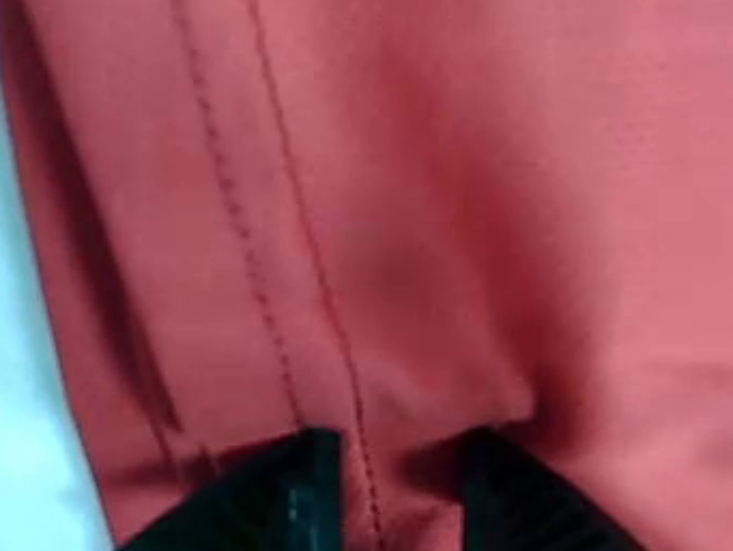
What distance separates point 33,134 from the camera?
101 mm

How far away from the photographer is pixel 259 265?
0.359 feet

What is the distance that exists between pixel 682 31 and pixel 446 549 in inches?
2.88

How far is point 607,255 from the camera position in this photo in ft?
0.367

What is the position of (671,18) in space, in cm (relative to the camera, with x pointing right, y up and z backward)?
(3.2, 2.7, -10.3)

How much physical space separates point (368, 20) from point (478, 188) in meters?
0.023

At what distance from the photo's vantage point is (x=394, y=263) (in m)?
0.113

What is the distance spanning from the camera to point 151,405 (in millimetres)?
117

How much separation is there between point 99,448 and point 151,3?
55 mm

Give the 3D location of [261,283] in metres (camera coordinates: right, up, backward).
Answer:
(-0.012, -0.001, -0.110)

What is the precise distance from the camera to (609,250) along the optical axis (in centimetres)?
11.2

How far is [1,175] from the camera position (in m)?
0.103

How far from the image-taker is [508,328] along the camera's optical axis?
0.118 m

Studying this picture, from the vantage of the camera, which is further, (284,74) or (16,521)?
(16,521)

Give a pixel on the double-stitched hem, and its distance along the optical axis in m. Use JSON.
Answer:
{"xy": [231, 242], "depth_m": 0.108}

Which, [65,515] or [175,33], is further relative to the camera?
[65,515]

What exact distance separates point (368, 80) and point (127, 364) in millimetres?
43
